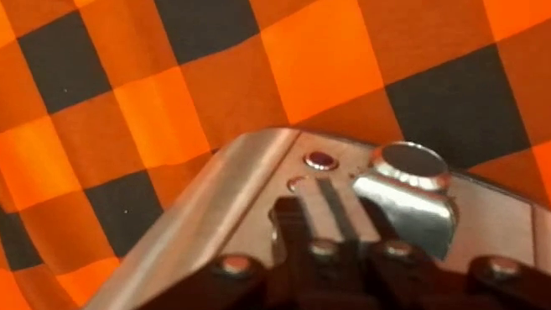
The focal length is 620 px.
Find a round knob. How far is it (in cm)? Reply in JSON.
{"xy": [406, 162], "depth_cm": 18.9}
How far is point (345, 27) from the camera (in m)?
0.233
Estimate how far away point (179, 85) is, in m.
0.271
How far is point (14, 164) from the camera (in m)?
0.320
